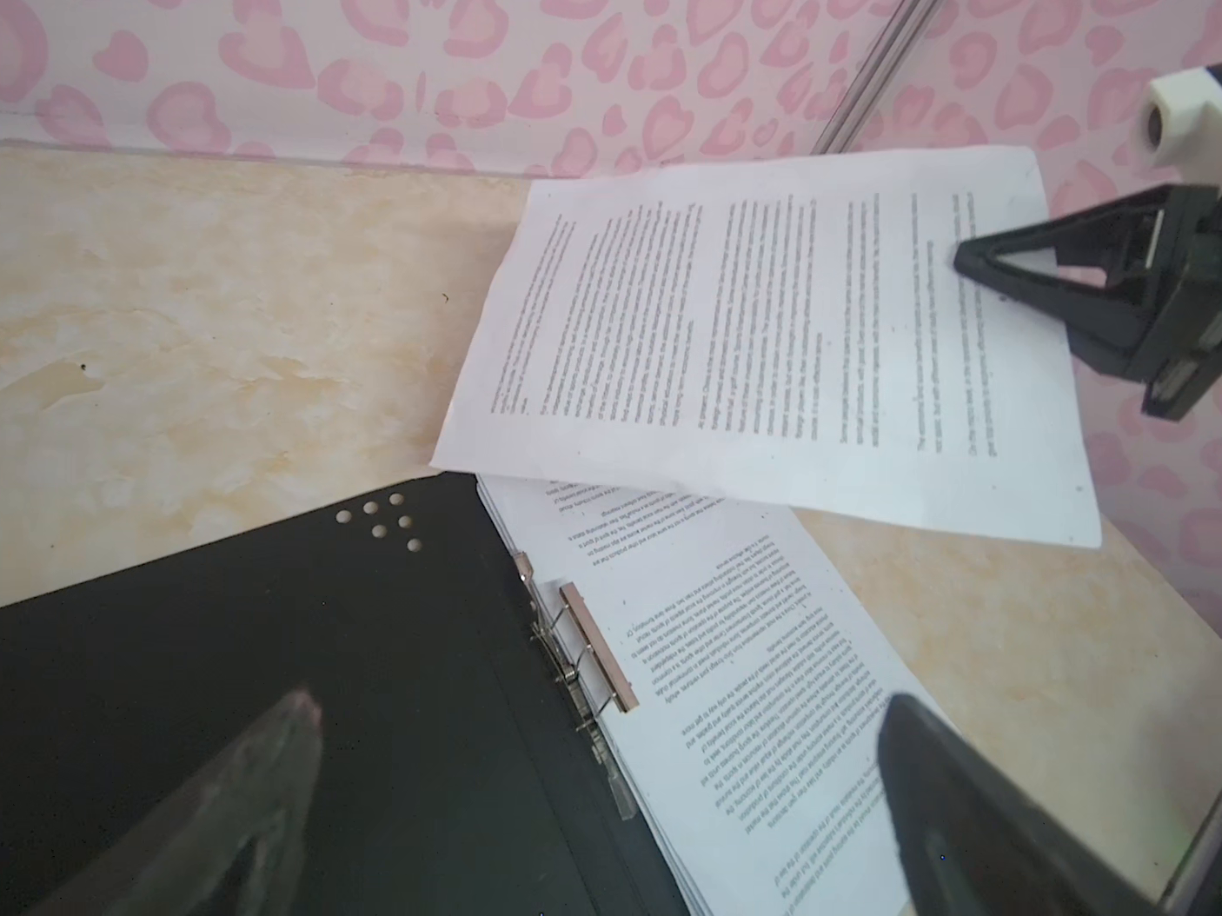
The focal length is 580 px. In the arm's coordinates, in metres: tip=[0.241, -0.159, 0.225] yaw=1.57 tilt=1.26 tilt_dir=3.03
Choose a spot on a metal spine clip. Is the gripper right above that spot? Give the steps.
Metal spine clip: at (565, 664)
Spot straight below the gripper: (415, 905)
Error right in the picture ≈ 0.059 m
Error up in the picture ≈ 0.096 m
Picture right, in the arm's axes = (cos(yaw), sin(yaw)) = (cos(1.57), sin(1.57)) = (0.001, 1.000)
Picture up, in the arm's axes = (-sin(yaw), cos(yaw)) = (-1.000, 0.001)
Move = error right × picture right + error up × picture up = 0.059 × (0.001, 1.000) + 0.096 × (-1.000, 0.001) = (-0.096, 0.059) m
Goal = tip + move = (0.241, -0.159) + (-0.096, 0.059) = (0.145, -0.100) m
Distance to move = √((-0.096)² + 0.059²) = 0.113 m
Lined up (within 0.02 m)? 0.113 ≥ 0.02, so no
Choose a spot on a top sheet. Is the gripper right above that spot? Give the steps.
Top sheet: at (739, 335)
Spot straight below the gripper: (415, 905)
Error right in the picture ≈ 0.109 m
Error up in the picture ≈ 0.213 m
Picture right, in the arm's axes = (cos(yaw), sin(yaw)) = (cos(1.57), sin(1.57)) = (0.001, 1.000)
Picture up, in the arm's axes = (-sin(yaw), cos(yaw)) = (-1.000, 0.001)
Move = error right × picture right + error up × picture up = 0.109 × (0.001, 1.000) + 0.213 × (-1.000, 0.001) = (-0.213, 0.109) m
Goal = tip + move = (0.241, -0.159) + (-0.213, 0.109) = (0.028, -0.050) m
Distance to move = √((-0.213)² + 0.109²) = 0.239 m
Lined up (within 0.02 m)? 0.239 ≥ 0.02, so no
